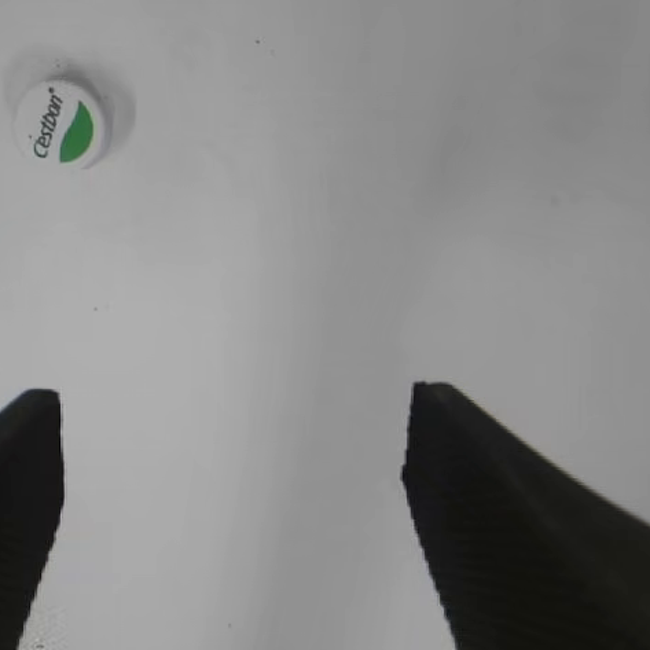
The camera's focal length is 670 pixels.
To get the tool pointing straight at the white cap located at (61, 124), which way do I go and by how much? Report lengths in centimeters. Number only. Use signs: + is left and up.
[5.7, 3.2]

Along the line the hand is pointing, how far ahead of the fingertips does the white cap located at (61, 124) lie? Report lengths in centimeters. Number only.
13.0

